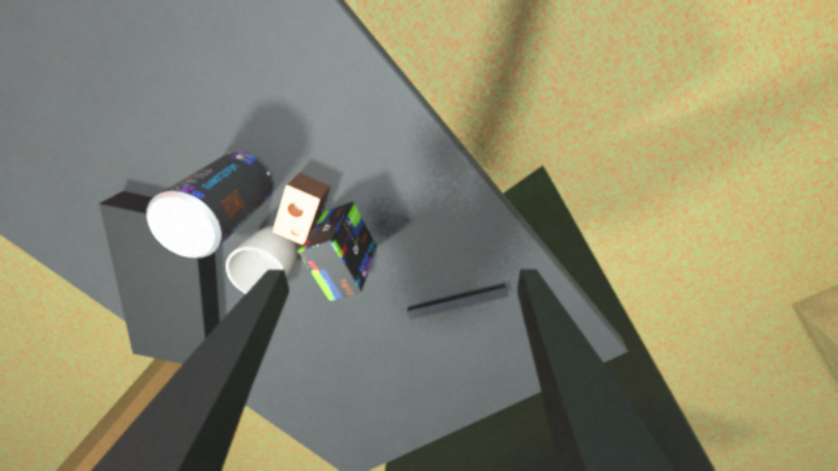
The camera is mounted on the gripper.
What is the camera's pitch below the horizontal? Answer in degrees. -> 61°
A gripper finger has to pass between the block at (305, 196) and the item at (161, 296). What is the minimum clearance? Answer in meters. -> 0.090 m
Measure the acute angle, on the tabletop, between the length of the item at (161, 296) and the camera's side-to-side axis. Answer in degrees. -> 79°
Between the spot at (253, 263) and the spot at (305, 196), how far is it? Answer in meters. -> 0.134 m
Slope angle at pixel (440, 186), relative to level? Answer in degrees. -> 0°
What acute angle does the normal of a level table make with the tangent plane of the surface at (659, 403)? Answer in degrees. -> 0°
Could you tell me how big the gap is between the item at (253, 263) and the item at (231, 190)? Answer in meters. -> 0.025 m
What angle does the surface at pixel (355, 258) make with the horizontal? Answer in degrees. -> 90°
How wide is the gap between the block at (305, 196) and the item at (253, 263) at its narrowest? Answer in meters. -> 0.012 m
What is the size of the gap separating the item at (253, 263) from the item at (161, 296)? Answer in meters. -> 0.048 m
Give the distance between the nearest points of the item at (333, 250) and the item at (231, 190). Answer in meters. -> 0.063 m
